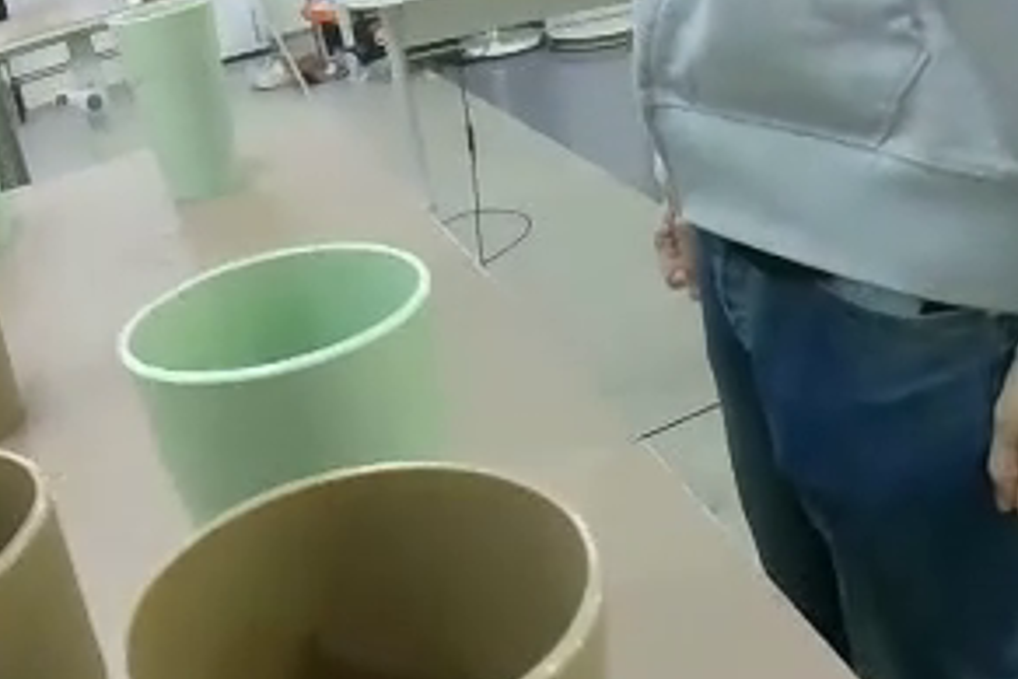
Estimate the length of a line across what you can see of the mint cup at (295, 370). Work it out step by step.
Physical size ≈ 7.8 cm
Edge pixels: (148, 413), (430, 332)
Apparent size = √((430 − 148)² + (413 − 332)²) = 293 px
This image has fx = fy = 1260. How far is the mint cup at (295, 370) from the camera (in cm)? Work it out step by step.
Depth = focal length × physical size ÷ apparent size = 1260 × 7.8 ÷ 293 = 33.5 cm
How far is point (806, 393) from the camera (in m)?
0.734
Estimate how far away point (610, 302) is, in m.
2.855
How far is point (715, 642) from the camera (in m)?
0.440
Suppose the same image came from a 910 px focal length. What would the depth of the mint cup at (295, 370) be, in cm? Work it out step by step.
Depth = focal length × physical size ÷ apparent size = 910 × 7.8 ÷ 293 = 24.2 cm
